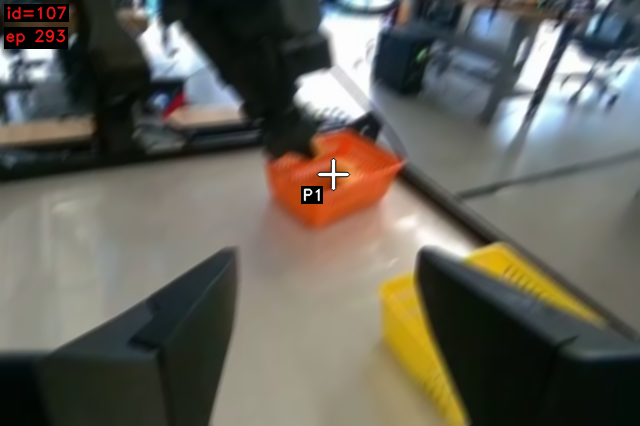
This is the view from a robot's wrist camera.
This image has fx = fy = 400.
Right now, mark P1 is 17 inches from the gripper tips.
